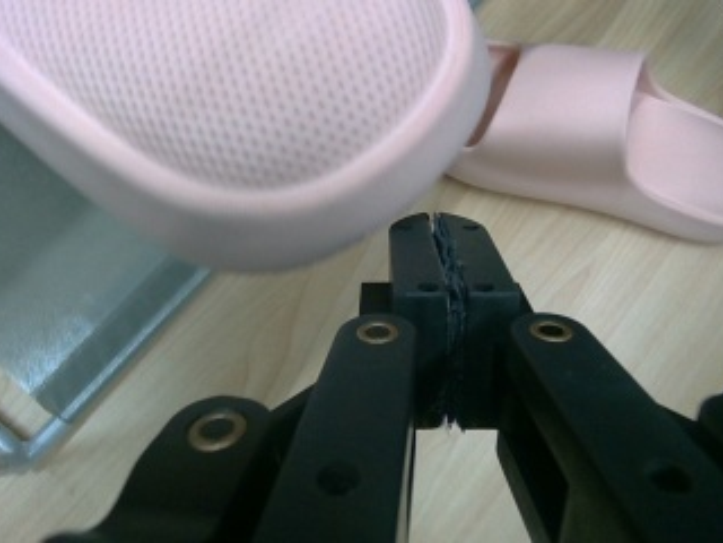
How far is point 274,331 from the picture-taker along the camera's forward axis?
1.025 feet

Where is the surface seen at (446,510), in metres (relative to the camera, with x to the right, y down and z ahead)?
(0.051, 0.144, 0.291)

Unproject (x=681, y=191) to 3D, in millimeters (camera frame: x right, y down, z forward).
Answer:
(211, -53, 307)

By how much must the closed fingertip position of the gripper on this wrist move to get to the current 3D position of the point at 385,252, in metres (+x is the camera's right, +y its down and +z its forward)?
(0.003, -0.008, 0.218)

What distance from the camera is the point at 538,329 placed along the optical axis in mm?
79

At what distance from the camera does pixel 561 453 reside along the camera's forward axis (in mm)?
59

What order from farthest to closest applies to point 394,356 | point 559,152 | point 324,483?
point 559,152 > point 394,356 > point 324,483

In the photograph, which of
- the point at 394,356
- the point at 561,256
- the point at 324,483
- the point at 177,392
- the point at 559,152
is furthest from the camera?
the point at 561,256

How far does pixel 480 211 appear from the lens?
332 millimetres

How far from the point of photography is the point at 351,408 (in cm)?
6.3

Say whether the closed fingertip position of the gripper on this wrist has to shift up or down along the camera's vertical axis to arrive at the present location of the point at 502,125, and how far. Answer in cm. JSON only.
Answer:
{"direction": "up", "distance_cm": 8.2}

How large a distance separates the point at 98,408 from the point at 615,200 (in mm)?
347

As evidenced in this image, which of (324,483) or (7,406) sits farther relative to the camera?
(7,406)

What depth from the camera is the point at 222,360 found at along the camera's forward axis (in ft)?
1.012

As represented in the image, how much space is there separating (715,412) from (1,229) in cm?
37.9

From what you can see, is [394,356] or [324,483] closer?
[324,483]

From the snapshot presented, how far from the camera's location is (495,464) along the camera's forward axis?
296 millimetres

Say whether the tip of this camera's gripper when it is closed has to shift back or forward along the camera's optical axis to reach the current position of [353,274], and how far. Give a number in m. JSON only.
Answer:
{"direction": "forward", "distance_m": 0.214}

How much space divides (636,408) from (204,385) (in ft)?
0.929

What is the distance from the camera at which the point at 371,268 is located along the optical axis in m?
0.322

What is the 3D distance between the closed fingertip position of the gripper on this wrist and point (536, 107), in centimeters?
21.3

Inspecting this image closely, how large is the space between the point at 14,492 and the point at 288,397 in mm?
159

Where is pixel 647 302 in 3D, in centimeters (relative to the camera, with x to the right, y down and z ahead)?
(19.5, 2.1, 32.0)

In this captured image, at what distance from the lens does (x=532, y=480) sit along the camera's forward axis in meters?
0.074

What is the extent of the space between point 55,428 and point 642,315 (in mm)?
370

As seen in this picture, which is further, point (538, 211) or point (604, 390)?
point (538, 211)

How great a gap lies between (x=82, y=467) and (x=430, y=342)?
0.939 ft
